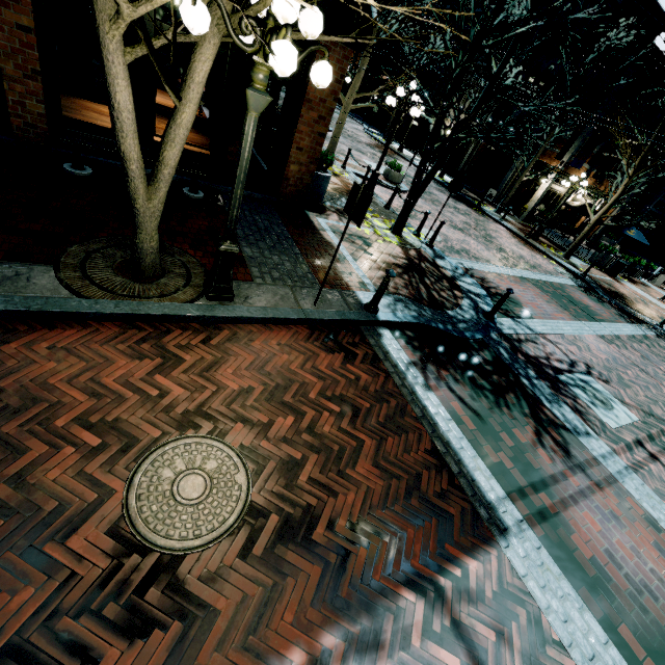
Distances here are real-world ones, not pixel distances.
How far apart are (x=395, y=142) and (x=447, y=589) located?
3572 centimetres

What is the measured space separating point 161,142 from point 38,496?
12.1ft

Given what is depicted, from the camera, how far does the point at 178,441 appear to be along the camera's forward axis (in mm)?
3227

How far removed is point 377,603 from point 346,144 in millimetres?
23020

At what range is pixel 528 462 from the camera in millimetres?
4805

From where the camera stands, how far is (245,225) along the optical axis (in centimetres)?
695

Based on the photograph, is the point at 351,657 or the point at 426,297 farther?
the point at 426,297

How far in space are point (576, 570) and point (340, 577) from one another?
2871 mm

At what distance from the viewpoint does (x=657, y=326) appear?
45.9 feet

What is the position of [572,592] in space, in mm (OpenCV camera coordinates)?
(2537, 2757, 3521)

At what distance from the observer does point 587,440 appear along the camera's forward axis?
5.80m

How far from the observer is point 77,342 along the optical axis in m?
3.65

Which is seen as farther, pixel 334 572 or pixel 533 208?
pixel 533 208

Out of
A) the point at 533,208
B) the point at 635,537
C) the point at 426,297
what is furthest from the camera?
the point at 533,208

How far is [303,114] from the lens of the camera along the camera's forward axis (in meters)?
7.42

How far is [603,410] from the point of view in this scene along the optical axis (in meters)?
6.80

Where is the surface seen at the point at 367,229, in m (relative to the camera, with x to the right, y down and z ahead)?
(1.00, -2.98, 9.59)

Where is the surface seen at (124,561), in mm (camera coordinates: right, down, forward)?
(-1527, 1680, 2438)

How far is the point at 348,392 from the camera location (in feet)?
15.0

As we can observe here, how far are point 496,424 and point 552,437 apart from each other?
1.13m

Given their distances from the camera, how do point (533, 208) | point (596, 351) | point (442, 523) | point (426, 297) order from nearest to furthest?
point (442, 523) < point (426, 297) < point (596, 351) < point (533, 208)

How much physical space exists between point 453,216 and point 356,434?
15.0 meters

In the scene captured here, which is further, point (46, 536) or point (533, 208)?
point (533, 208)
